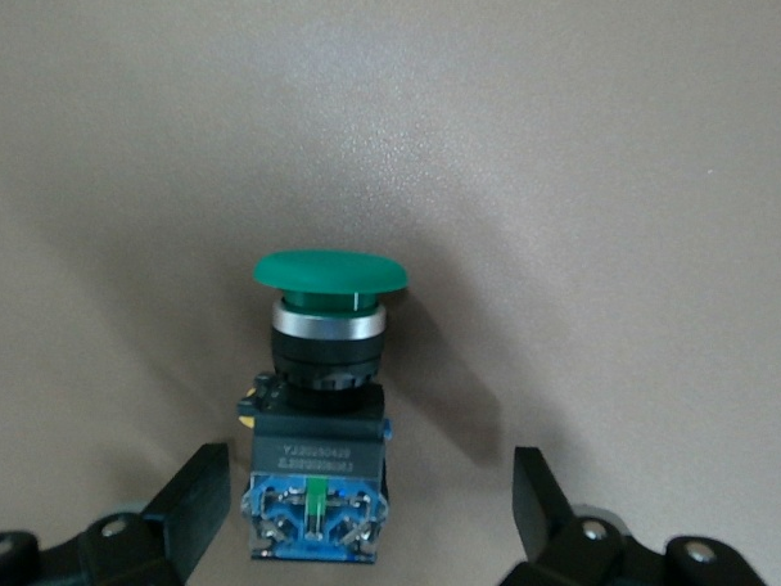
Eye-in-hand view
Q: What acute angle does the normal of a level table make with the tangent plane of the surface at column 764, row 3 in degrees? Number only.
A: 90
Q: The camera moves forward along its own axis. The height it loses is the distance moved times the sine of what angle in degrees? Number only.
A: 82
